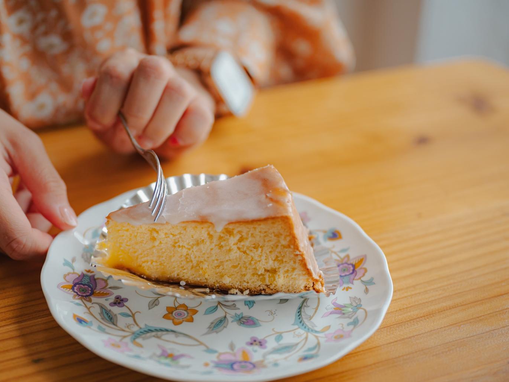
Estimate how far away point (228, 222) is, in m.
0.321
